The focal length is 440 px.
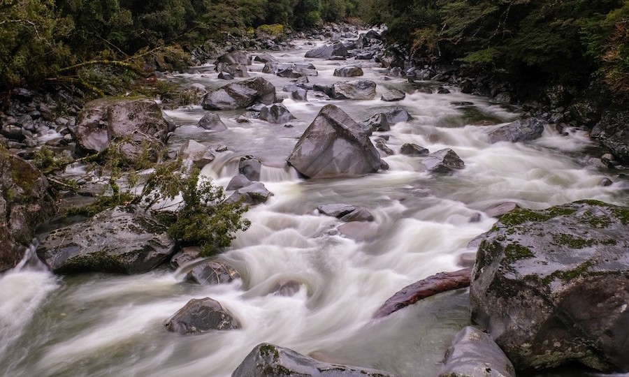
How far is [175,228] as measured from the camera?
5.48m

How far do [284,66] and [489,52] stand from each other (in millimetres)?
11074

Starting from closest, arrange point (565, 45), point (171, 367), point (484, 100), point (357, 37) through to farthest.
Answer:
point (171, 367) < point (565, 45) < point (484, 100) < point (357, 37)

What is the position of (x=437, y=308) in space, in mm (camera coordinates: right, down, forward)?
(1167, 1134, 4125)

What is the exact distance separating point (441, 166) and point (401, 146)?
1.49 meters

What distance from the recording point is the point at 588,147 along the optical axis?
9914 mm

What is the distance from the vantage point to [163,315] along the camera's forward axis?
14.7 feet

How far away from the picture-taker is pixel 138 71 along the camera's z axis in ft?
46.7

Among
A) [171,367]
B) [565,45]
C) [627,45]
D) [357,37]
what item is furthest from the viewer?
[357,37]

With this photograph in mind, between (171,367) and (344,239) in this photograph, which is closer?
(171,367)

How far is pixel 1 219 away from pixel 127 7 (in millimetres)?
16398

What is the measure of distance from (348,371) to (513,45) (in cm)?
1216

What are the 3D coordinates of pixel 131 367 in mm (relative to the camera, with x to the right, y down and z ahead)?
(-1604, 1567, 3811)

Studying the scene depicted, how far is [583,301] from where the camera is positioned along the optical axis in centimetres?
315

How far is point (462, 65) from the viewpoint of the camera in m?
17.5

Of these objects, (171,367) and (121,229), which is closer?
(171,367)

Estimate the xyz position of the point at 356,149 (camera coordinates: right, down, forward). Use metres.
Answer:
(0.82, -0.77, 8.47)

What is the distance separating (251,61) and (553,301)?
2247 cm

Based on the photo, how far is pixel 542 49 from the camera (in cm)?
1138

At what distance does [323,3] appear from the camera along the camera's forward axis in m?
51.2

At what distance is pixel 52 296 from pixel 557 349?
4.92 metres

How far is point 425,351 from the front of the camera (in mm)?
3602
